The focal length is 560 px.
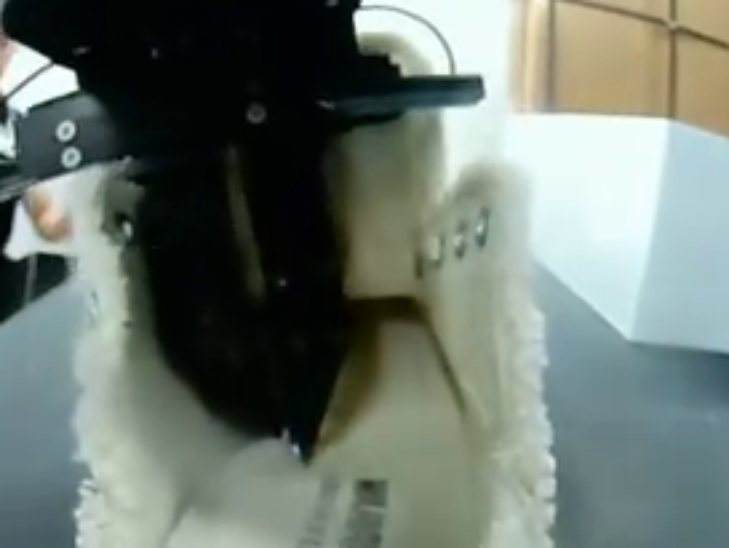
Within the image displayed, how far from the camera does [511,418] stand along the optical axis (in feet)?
0.30

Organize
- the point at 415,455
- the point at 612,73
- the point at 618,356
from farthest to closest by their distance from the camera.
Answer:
the point at 612,73
the point at 618,356
the point at 415,455

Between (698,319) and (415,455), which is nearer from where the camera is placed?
(415,455)

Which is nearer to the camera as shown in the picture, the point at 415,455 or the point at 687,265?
the point at 415,455

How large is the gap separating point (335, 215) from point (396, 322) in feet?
0.11

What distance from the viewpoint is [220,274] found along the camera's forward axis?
5.46 inches

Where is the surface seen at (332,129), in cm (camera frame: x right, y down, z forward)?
(-0.8, -3.7, 14.2)

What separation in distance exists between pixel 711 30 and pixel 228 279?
1.68 meters

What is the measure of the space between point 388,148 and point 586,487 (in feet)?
0.42

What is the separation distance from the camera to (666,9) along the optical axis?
49.97 inches

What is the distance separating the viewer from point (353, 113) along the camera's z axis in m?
0.14

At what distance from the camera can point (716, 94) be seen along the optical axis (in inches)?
51.48

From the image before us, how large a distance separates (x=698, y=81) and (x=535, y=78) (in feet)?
1.58

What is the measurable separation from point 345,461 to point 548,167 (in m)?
0.45

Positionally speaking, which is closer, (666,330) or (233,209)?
(233,209)

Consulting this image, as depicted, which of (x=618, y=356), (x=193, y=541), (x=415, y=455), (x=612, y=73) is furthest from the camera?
(x=612, y=73)

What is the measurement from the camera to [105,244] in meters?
0.10

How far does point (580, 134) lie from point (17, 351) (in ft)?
1.40

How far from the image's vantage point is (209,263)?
13.7 cm

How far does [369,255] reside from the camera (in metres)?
0.15

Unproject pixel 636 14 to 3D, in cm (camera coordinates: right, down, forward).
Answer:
(71.4, -73.3, 128.0)

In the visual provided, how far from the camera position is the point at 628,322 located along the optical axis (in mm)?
335

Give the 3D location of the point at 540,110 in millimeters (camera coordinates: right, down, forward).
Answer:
(438, -427, 1347)
